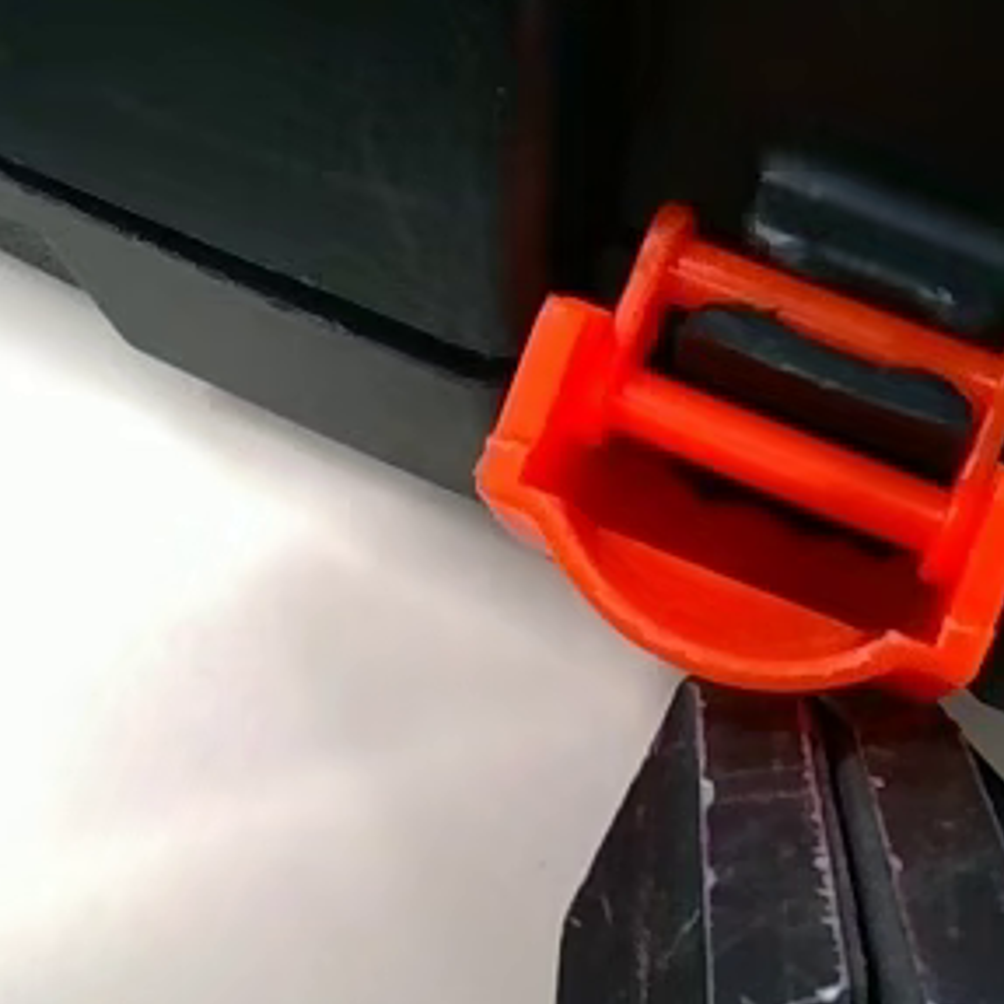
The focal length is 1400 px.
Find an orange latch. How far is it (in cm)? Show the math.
Position in the image: (771, 467)
Edge pixels: (688, 674), (836, 292)
Size in pixels = √((836 - 688)² + (674 - 292)²) = 410 px
Actual size ≈ 2.1 cm
Depth = focal length · actual size / size in pixels = 1400 · 2.1 / 410 = 7.2 cm
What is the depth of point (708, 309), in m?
0.071
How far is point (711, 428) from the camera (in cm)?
7.1
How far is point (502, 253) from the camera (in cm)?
7.6
